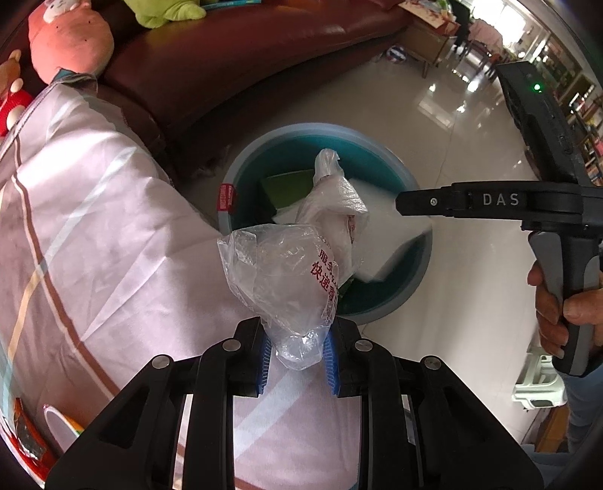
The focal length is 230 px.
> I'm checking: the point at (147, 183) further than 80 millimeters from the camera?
Yes
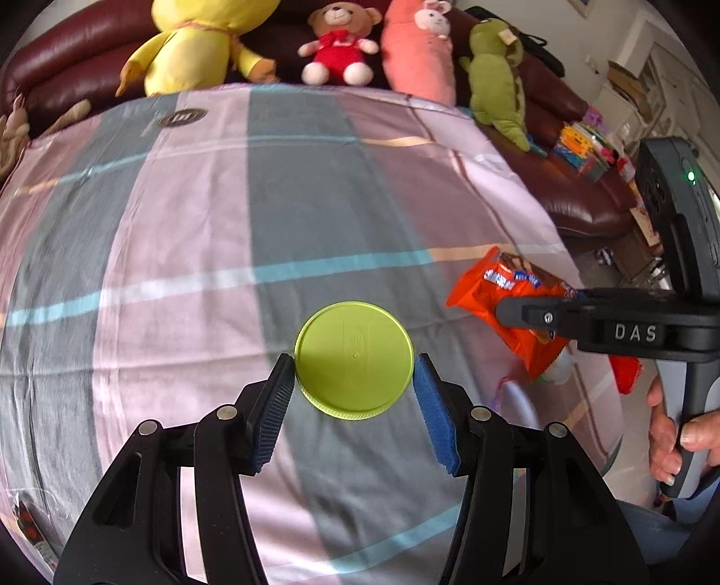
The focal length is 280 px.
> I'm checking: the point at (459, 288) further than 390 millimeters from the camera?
No
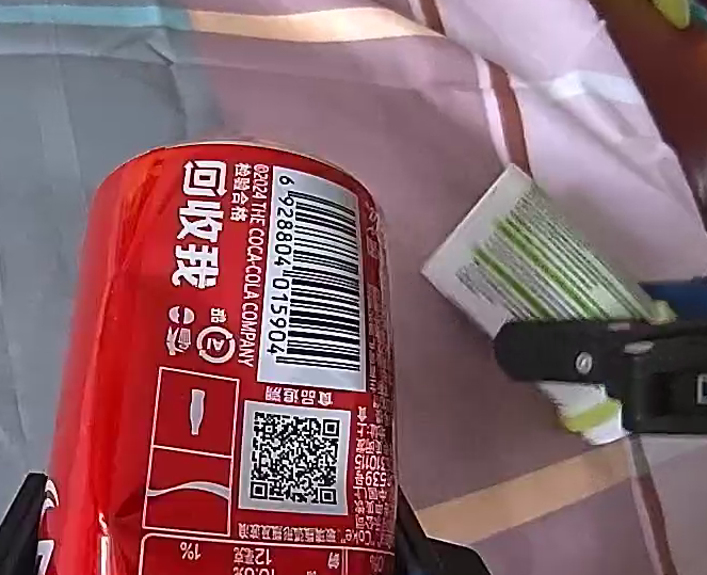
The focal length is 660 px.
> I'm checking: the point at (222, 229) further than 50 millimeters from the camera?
Yes
